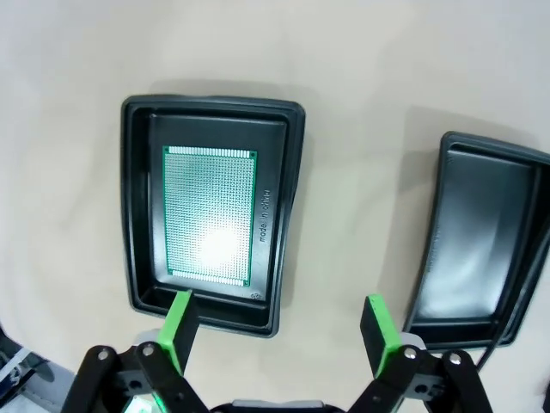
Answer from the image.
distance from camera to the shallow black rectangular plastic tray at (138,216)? approximately 24.5 centimetres
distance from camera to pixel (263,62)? approximately 21.5 centimetres
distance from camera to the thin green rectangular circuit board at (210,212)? approximately 25.4 centimetres
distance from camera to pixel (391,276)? approximately 25.4 centimetres
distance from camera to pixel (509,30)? approximately 17.7 centimetres
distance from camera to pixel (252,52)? approximately 21.4 centimetres
